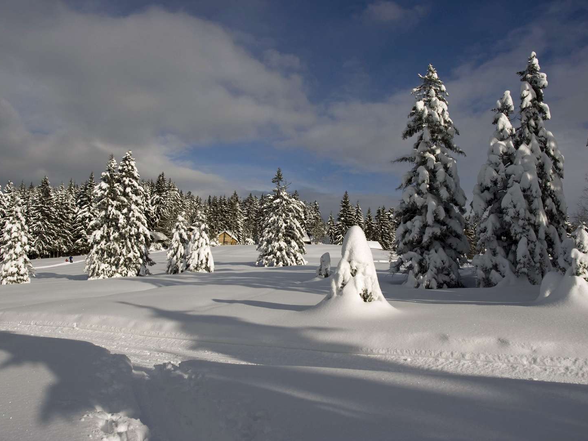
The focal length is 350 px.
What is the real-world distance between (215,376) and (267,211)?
3281 cm

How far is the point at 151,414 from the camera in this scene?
4153 millimetres

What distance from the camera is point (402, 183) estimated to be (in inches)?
650

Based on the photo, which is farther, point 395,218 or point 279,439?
point 395,218

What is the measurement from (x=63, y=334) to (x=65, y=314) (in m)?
1.86

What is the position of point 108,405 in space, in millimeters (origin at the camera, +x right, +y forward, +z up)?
(-2207, 4121, -2199)

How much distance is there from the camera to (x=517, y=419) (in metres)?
3.67

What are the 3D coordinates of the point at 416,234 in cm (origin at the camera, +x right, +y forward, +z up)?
(536, 1542, -64)

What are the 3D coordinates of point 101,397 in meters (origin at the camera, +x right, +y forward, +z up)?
(-2.35, 4.24, -2.18)

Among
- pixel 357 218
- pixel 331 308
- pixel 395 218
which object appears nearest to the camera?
pixel 331 308

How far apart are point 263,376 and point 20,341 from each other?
4.39m

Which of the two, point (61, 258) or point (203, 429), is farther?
point (61, 258)

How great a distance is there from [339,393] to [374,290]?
497 centimetres

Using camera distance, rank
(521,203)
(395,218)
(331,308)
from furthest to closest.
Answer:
(395,218), (521,203), (331,308)

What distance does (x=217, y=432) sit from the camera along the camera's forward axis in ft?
12.2

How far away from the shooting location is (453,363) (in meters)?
6.34

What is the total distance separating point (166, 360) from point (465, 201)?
46.7ft

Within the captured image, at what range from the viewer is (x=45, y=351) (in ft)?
18.0

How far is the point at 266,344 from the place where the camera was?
25.7 feet

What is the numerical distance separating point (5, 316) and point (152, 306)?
4427mm

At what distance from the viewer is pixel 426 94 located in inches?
650

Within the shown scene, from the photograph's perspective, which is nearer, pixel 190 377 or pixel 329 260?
pixel 190 377

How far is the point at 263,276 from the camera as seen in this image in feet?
69.1
